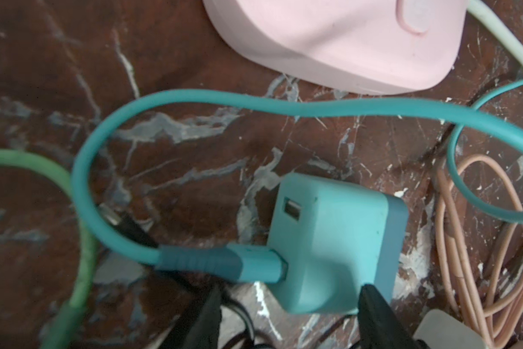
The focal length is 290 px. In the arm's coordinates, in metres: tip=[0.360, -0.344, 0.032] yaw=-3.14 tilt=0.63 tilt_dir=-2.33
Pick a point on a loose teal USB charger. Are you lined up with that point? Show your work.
Loose teal USB charger: pixel (334, 242)
Spot straight below the gripper: (286, 304)
Error right in the image ≈ 0.014 m
Error up in the image ≈ 0.020 m
Image right, in the arm's axes = (cos(yaw), sin(yaw)) = (cos(-3.14), sin(-3.14)) = (-1.000, -0.002)
Image up, in the arm's axes = (-sin(yaw), cos(yaw)) = (0.002, -1.000)
Move = error right × image right + error up × image up = 0.014 × (-1.000, -0.002) + 0.020 × (0.002, -1.000) = (-0.014, -0.020) m
Goal = tip + move = (0.360, -0.344) + (-0.014, -0.020) = (0.346, -0.364) m
Distance to move = √((-0.014)² + (-0.020)²) = 0.024 m
Lined up (within 0.02 m)? 0.024 ≥ 0.02, so no
